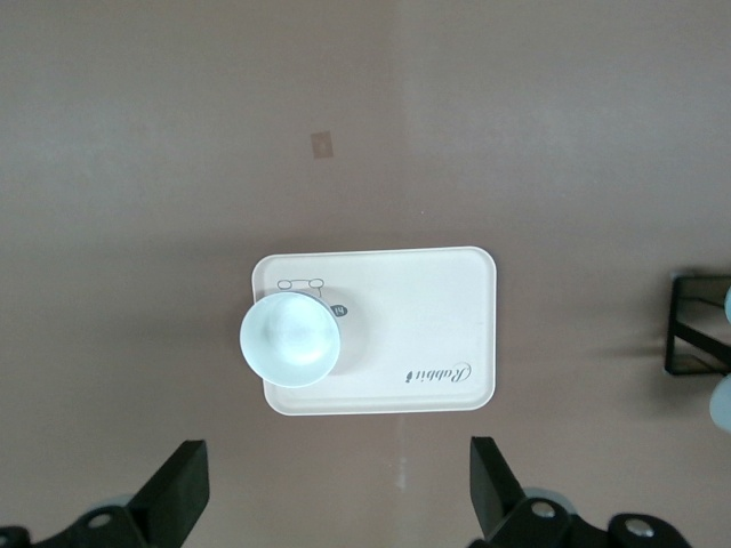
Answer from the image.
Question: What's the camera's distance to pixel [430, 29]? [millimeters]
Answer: The estimated depth of pixel [430, 29] from the camera is 499mm.

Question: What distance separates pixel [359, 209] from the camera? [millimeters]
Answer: The z-distance from the camera to pixel [359, 209] is 545mm.

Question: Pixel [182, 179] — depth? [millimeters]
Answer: By my estimate, pixel [182, 179] is 544mm from the camera.

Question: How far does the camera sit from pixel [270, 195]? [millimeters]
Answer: Along the camera's viewing axis, pixel [270, 195] is 545mm out.

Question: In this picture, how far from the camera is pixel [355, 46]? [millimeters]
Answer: In this image, the depth of pixel [355, 46] is roughly 505mm.

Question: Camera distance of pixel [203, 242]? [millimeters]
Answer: Seen from the camera, pixel [203, 242] lies at a depth of 560mm.

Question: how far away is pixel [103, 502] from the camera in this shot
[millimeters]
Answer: From where the picture was taken, pixel [103, 502] is about 646mm away.

